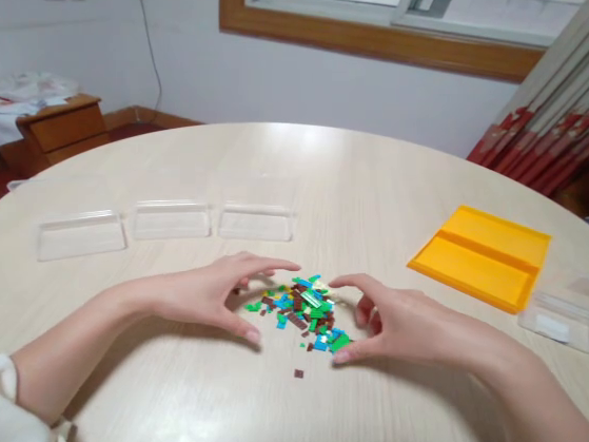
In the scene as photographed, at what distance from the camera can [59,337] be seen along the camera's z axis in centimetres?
20.6

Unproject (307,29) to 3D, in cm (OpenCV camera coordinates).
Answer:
(4.2, -104.2, 154.3)

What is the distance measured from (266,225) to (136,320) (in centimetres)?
24.3

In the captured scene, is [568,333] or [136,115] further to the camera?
[136,115]

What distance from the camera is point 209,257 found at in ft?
1.243

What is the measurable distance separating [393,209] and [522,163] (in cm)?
143.9

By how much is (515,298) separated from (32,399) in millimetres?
459

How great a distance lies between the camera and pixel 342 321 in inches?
13.19

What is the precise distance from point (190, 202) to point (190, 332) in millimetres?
247

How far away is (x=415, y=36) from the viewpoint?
57.39 inches

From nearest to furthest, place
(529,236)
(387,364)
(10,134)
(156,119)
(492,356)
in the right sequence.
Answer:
1. (492,356)
2. (387,364)
3. (529,236)
4. (10,134)
5. (156,119)

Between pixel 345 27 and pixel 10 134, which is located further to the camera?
pixel 345 27

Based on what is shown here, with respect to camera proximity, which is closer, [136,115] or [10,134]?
[10,134]

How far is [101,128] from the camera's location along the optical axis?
1671 millimetres

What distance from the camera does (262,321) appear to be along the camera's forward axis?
1.034 ft

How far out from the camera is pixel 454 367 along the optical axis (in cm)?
22.1

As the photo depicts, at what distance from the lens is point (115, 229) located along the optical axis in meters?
0.395

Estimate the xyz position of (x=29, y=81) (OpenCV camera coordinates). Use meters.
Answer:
(-1.120, -0.776, 1.401)

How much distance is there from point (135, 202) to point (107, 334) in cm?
28.1

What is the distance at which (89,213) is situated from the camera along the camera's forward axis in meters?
0.407

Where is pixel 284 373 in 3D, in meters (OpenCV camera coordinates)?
(-0.009, 0.174, 0.272)

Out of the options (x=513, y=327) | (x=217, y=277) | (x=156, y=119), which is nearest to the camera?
(x=217, y=277)

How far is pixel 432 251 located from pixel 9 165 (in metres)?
1.827
